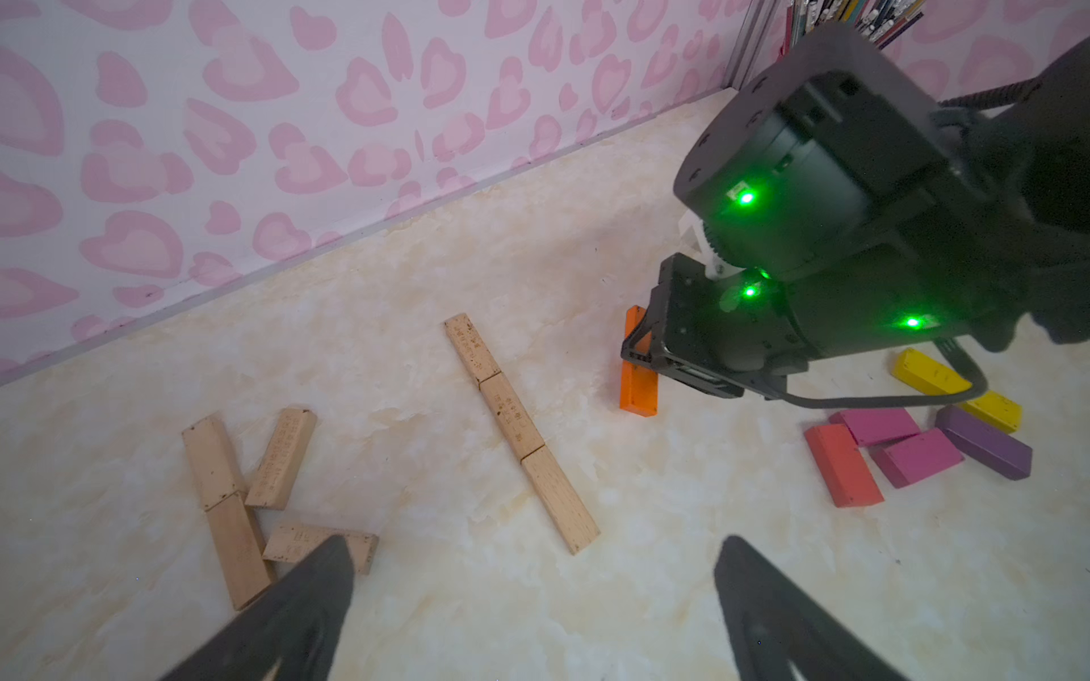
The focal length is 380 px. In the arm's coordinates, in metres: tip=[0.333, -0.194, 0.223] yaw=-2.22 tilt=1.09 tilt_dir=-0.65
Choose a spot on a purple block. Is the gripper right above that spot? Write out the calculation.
Purple block: pixel (981, 442)
Spot straight below the gripper: (530, 604)
Gap right in the image ≈ 0.379 m
Gap up in the image ≈ 0.107 m
Image right, in the arm's axes = (cos(yaw), sin(yaw)) = (cos(-2.22), sin(-2.22)) = (-0.605, -0.797)
Image up, in the arm's axes = (-sin(yaw), cos(yaw)) = (0.797, -0.605)
Move = gap right × image right + gap up × image up = 0.379 × (-0.605, -0.797) + 0.107 × (0.797, -0.605) = (-0.144, -0.367) m
Goal = tip + move = (0.333, -0.194) + (-0.144, -0.367) = (0.189, -0.561) m
Length of the move = √((-0.144)² + (-0.367)²) = 0.394 m
Lined up (within 0.02 m)? 0.394 ≥ 0.02, so no
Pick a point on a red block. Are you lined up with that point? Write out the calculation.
Red block: pixel (843, 465)
Spot straight below the gripper: (530, 604)
Gap right in the image ≈ 0.255 m
Gap up in the image ≈ 0.088 m
Image right, in the arm's axes = (cos(yaw), sin(yaw)) = (cos(-2.22), sin(-2.22)) = (-0.605, -0.797)
Image up, in the arm's axes = (-sin(yaw), cos(yaw)) = (0.797, -0.605)
Move = gap right × image right + gap up × image up = 0.255 × (-0.605, -0.797) + 0.088 × (0.797, -0.605) = (-0.084, -0.256) m
Goal = tip + move = (0.333, -0.194) + (-0.084, -0.256) = (0.249, -0.450) m
Length of the move = √((-0.084)² + (-0.256)²) = 0.269 m
Lined up (within 0.02 m)? 0.269 ≥ 0.02, so no
